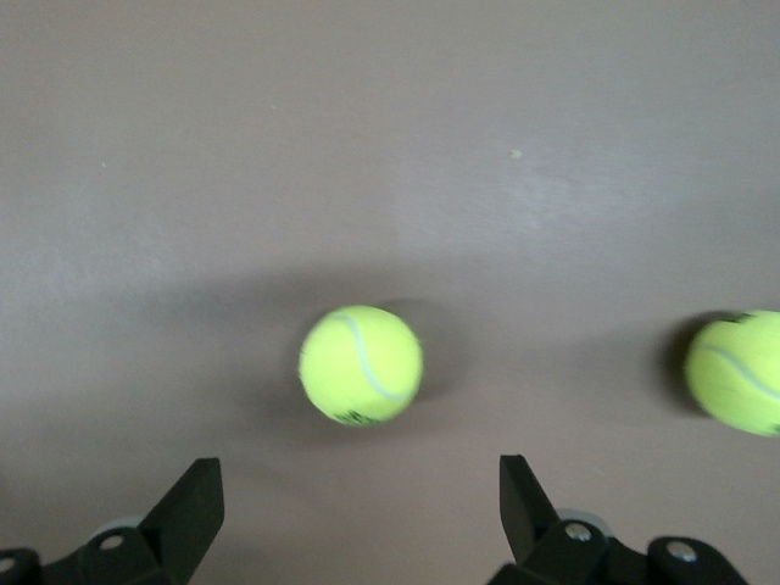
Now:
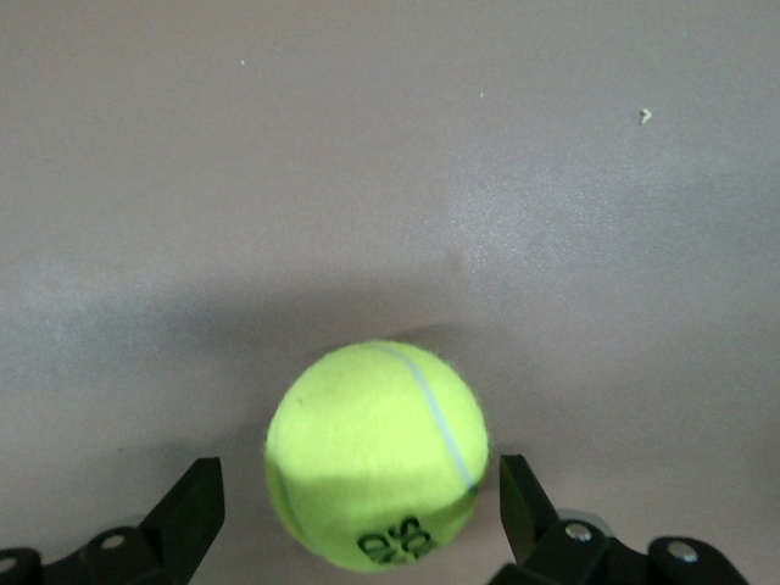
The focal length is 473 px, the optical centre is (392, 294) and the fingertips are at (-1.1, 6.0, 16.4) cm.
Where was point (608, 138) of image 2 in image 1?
[492, 165]
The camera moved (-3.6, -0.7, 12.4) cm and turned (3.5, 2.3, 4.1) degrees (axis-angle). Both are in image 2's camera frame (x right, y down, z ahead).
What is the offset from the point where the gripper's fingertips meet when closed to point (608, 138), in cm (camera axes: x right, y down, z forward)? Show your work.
Same point in image 1: (492, 165)
Lens distortion: small
Without the rotation = (492, 165) rotated by (-3.5, -2.3, -4.1) degrees = (463, 190)
Disparity in x = 463 - 608 = -145 px
Pixels from centre = 463 - 392 = 71 px
Depth = (focal length · move right - pixels from centre · move ahead) / disparity = (473 · (-3.6) - 71 · 12.4) / (-145) = (-1702.8 - 880.4) / (-145) = -2583.2 / (-145) = 17.8 cm
Right of the camera = (x - centre x) · depth / focal length = (608 - 392) · 17.8 / 473 = 8.1 cm
Down from the camera = (y - centre y) · depth / focal length = (138 - 294) · 17.8 / 473 = -5.9 cm
From the fingertips = (right, down, depth) - fingertips = (8.1, -5.9, 17.8) - (-1.1, 6.0, 16.4) = (9.2, -11.9, 1.4) cm
Would the fingertips close on that exact spot? no
